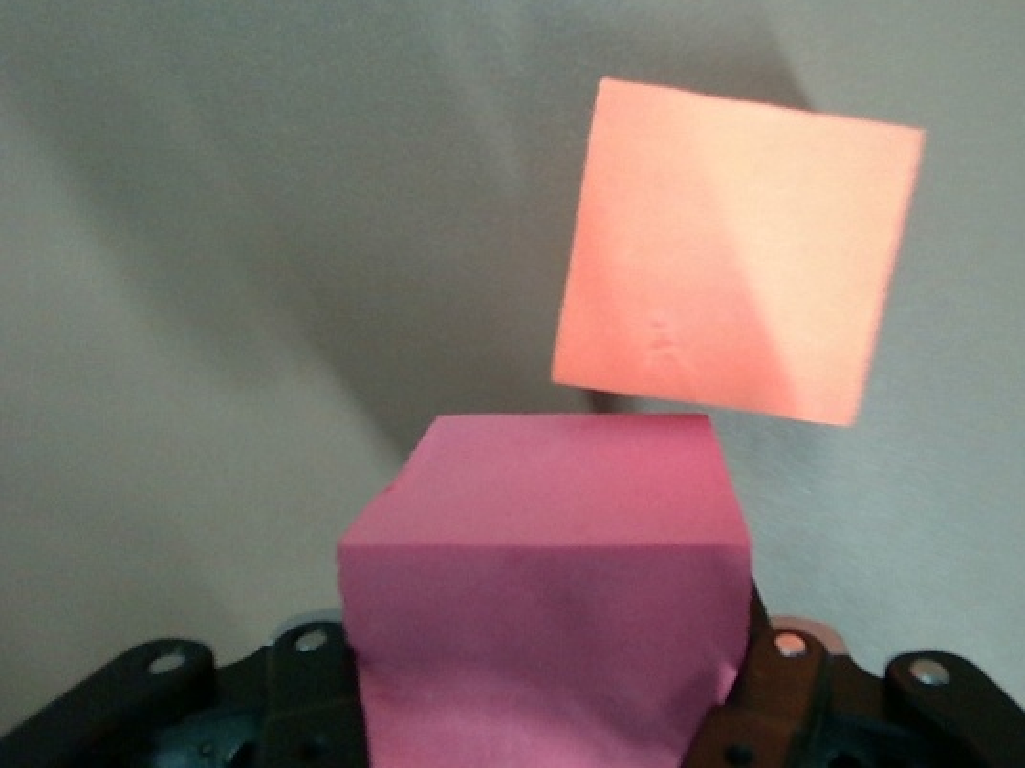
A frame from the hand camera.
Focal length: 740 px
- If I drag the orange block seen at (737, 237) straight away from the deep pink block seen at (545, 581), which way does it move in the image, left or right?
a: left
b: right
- b
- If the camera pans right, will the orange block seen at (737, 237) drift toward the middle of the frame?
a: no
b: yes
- b
